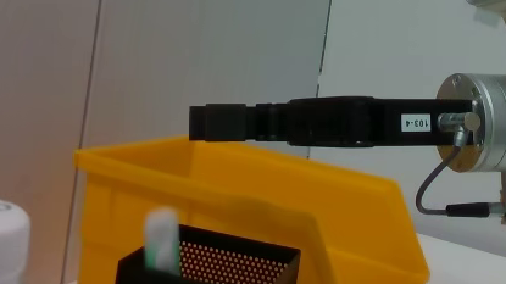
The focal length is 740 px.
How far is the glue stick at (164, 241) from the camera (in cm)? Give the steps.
Physical size ≈ 1.7 cm
Endpoints: (144, 241), (179, 241)
Apparent size = 179 - 144 = 35 px
Depth = focal length × physical size / apparent size = 740 × 1.7 / 35 = 35.9 cm
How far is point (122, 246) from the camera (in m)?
0.495
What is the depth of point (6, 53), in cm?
50.8
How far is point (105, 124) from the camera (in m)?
0.607
